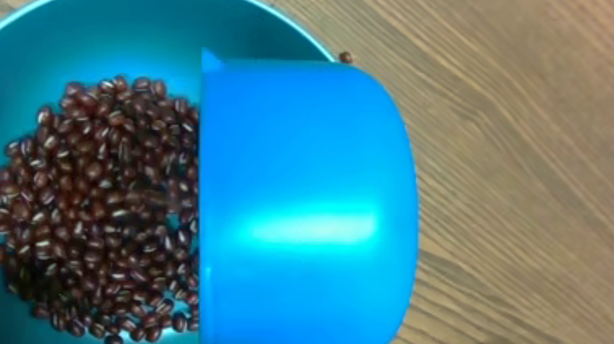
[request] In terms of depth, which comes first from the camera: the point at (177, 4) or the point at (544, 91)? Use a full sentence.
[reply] Between the point at (544, 91) and the point at (177, 4), the nearer to the camera turns out to be the point at (177, 4).
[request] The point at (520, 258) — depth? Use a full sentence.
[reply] The camera sees the point at (520, 258) at a depth of 0.374 m.
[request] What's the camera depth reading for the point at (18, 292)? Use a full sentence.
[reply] The camera sees the point at (18, 292) at a depth of 0.189 m.
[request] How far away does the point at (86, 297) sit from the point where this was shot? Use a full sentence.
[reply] The distance from the camera to the point at (86, 297) comes out to 0.203 m.
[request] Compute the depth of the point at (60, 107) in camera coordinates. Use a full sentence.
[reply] Seen from the camera, the point at (60, 107) lies at a depth of 0.200 m.
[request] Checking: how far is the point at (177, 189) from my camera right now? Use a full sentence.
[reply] From where the picture was taken, the point at (177, 189) is about 0.222 m away.
